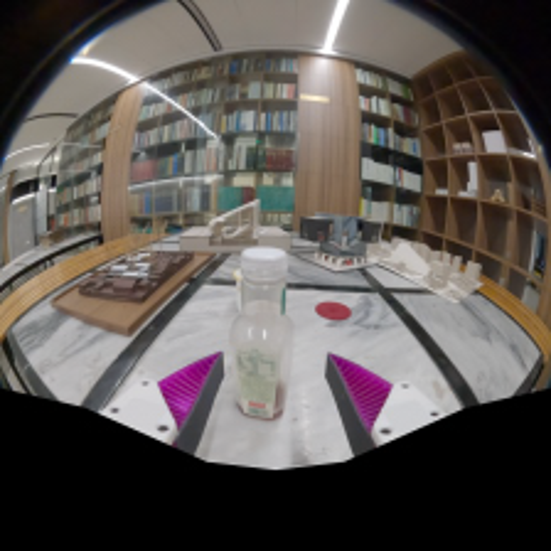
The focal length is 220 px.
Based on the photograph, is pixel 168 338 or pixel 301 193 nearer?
pixel 168 338

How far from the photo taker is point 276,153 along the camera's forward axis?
215.8 centimetres

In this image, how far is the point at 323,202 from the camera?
89.47 inches

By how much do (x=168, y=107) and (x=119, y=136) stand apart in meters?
0.944

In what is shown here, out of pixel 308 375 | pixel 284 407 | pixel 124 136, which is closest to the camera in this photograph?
pixel 284 407

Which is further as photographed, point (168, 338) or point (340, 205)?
point (340, 205)

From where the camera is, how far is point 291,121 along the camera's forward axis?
2.001m

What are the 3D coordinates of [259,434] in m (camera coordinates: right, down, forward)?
(-0.020, 0.193, 0.206)

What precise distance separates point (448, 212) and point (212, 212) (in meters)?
2.771

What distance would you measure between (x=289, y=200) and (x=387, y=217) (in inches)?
48.05

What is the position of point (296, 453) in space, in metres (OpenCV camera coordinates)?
(0.023, 0.205, 0.179)

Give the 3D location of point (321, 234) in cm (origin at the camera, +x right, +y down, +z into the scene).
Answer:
(18.5, -16.4, 86.2)

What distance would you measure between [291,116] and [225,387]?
2.624 metres

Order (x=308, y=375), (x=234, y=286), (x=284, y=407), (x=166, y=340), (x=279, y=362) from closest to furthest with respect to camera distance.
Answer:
(x=279, y=362)
(x=284, y=407)
(x=308, y=375)
(x=166, y=340)
(x=234, y=286)

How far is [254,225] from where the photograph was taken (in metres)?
1.026

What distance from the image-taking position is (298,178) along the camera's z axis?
2206 mm

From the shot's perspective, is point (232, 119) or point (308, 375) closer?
point (308, 375)

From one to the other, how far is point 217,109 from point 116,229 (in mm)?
2207

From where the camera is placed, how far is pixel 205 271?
745 mm

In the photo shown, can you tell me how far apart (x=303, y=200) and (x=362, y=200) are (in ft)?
2.292

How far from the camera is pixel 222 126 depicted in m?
2.054

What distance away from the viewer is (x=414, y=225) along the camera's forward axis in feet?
7.731

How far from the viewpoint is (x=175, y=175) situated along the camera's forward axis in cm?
226.8
